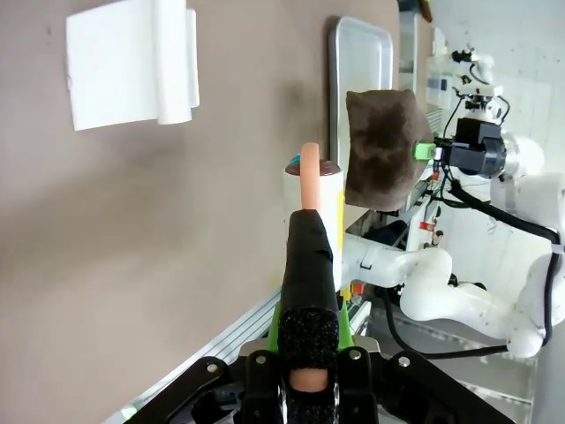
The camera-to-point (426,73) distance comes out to 1.79 meters.
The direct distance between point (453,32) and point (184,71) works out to 3.63 meters.
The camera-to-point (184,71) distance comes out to 0.21 meters.
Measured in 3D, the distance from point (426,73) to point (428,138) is 1.77 meters.
